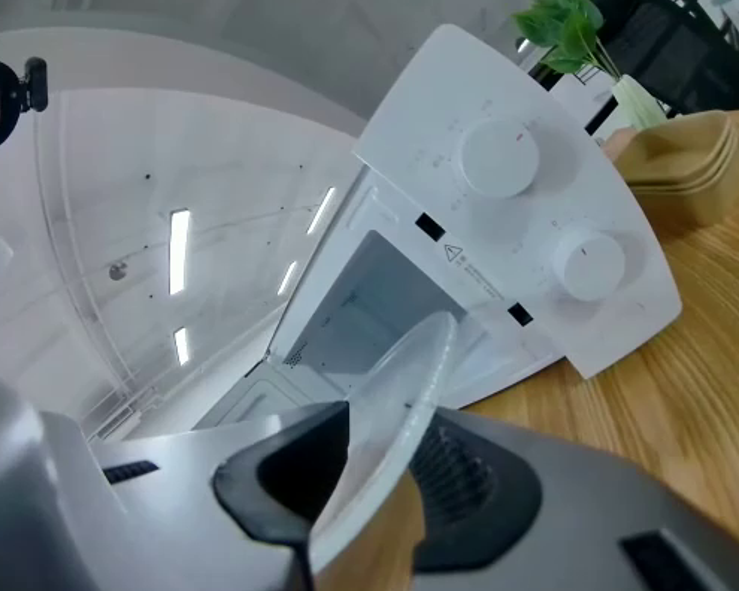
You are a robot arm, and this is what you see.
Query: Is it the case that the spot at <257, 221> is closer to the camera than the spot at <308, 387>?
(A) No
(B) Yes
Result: (A)
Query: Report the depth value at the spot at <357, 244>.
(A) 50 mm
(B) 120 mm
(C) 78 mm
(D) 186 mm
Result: (D)
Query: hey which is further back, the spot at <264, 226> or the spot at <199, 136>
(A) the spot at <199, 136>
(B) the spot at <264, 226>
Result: (B)
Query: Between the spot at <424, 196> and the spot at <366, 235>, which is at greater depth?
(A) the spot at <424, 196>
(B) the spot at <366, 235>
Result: (B)
